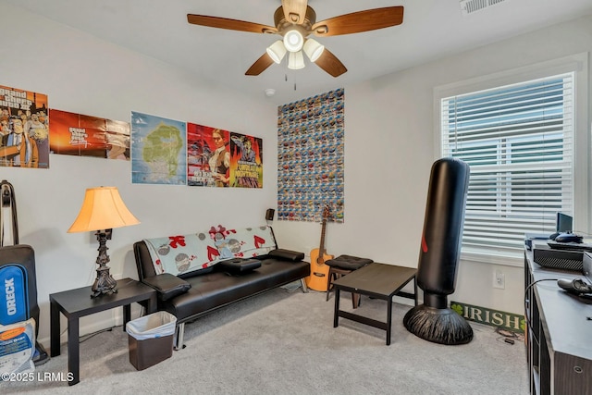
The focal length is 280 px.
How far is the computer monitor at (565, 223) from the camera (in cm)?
208.6
